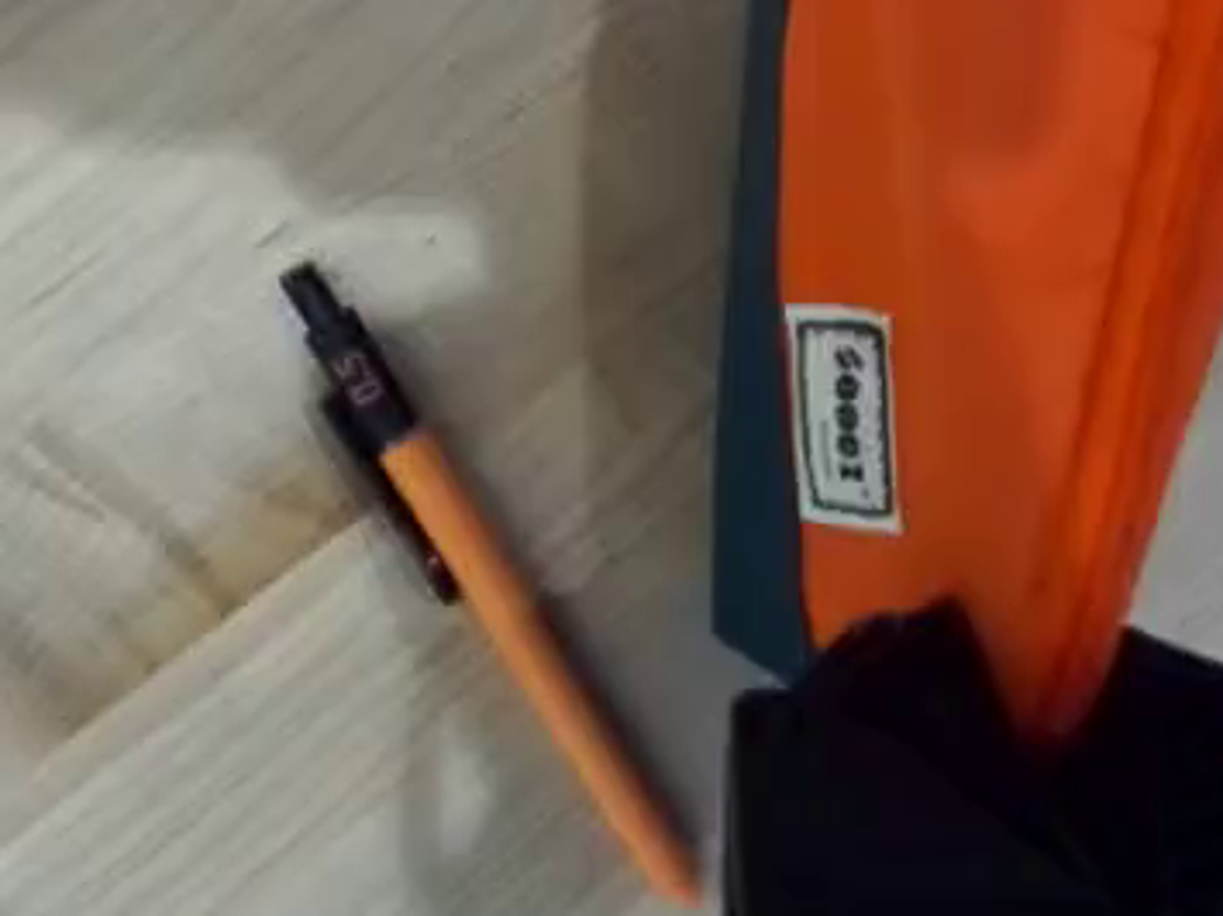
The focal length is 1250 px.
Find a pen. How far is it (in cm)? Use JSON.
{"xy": [377, 411], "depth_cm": 21.7}
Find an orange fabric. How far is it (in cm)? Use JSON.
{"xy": [1035, 56], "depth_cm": 16.9}
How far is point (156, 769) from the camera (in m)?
0.23
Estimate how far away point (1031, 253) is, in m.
0.17
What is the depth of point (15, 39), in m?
0.20
